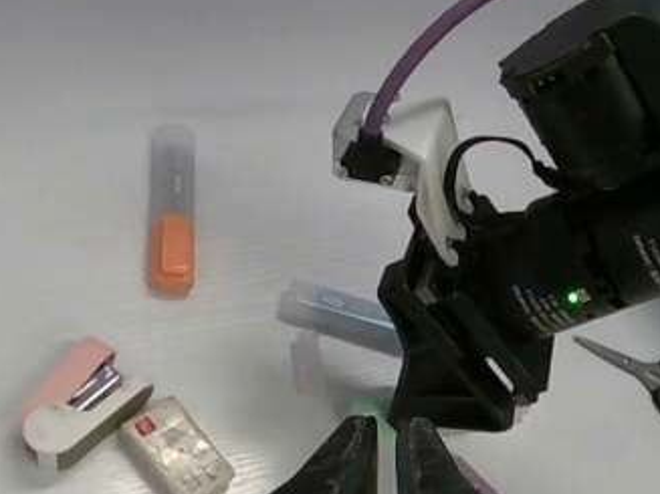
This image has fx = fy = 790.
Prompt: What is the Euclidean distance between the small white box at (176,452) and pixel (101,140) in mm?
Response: About 212 millimetres.

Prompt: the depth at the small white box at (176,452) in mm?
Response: About 389 millimetres.

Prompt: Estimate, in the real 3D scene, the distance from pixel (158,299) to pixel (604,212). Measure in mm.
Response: About 258 millimetres.

